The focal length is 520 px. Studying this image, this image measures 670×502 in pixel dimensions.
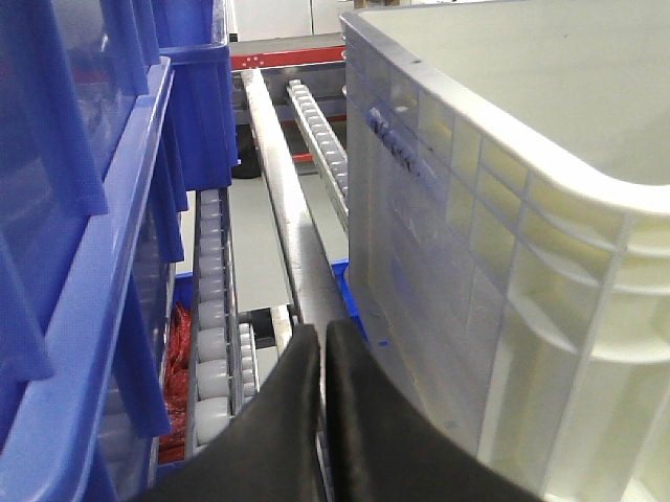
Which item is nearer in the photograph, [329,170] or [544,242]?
[544,242]

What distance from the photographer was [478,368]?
22.7 centimetres

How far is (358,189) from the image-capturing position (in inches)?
15.10

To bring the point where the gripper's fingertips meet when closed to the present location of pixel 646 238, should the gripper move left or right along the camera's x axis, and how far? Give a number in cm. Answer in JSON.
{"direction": "right", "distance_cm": 8.7}

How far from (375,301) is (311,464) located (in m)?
0.345

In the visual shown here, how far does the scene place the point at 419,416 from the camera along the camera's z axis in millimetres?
80

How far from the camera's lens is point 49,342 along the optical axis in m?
0.166

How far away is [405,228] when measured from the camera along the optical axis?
0.302m

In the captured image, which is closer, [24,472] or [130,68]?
[24,472]

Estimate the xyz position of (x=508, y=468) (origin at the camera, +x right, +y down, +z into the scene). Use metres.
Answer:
(0.079, 0.102, 0.220)

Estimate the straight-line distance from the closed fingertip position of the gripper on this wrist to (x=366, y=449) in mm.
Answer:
51

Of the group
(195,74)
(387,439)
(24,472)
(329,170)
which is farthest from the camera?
(329,170)

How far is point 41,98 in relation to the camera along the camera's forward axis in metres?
0.196

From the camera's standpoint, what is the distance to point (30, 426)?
0.141 m

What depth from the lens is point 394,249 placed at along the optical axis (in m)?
0.337

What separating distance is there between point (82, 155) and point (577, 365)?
20.2cm

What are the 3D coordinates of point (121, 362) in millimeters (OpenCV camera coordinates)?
(-105, 70, 272)

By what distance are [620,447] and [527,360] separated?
4.8 centimetres

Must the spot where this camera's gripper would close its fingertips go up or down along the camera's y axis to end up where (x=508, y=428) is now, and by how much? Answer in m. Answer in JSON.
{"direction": "down", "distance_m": 0.055}

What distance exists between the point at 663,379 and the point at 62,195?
0.228m

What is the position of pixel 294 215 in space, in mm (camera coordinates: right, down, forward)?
(-28, -13, 529)

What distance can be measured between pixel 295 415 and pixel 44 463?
0.294ft

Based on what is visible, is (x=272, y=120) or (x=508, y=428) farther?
(x=272, y=120)

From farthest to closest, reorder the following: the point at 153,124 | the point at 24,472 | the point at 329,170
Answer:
the point at 329,170, the point at 153,124, the point at 24,472

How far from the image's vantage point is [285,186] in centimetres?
58.4

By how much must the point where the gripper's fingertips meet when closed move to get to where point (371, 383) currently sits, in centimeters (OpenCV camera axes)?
(0.8, -0.3, -3.2)
